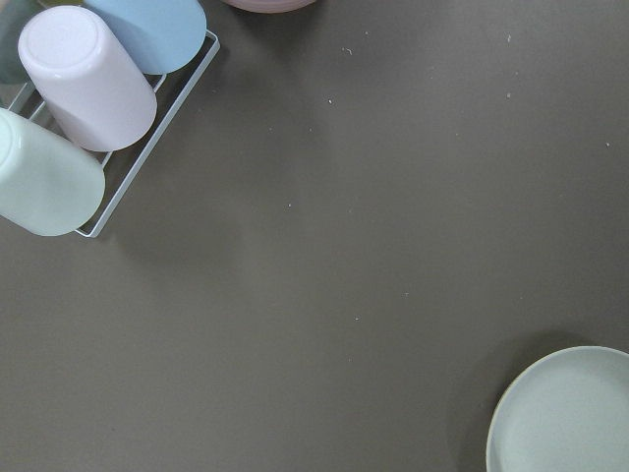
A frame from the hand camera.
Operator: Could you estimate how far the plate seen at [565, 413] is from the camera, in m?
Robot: Roughly 0.44 m.
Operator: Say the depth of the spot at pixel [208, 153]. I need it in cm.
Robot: Roughly 44 cm.
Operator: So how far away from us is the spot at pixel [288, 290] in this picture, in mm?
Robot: Roughly 441 mm.
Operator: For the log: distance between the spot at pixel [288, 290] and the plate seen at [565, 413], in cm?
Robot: Roughly 30 cm.
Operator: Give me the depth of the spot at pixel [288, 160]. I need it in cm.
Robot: Roughly 45 cm.
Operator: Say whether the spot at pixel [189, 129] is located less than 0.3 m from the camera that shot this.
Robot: Nope.
